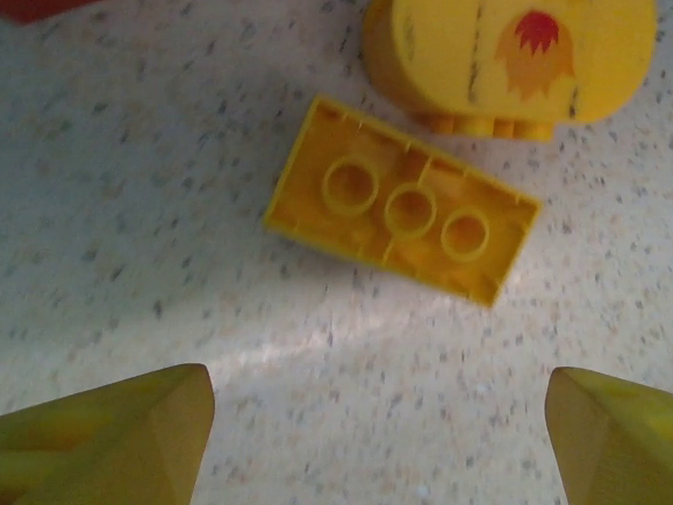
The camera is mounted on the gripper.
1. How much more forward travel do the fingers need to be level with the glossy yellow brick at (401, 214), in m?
0.033 m
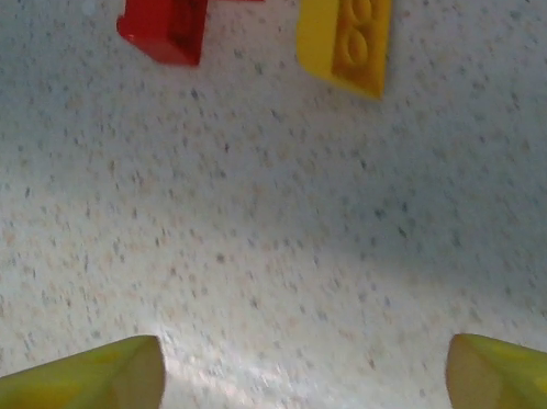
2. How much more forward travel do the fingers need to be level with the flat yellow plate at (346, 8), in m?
0.099 m
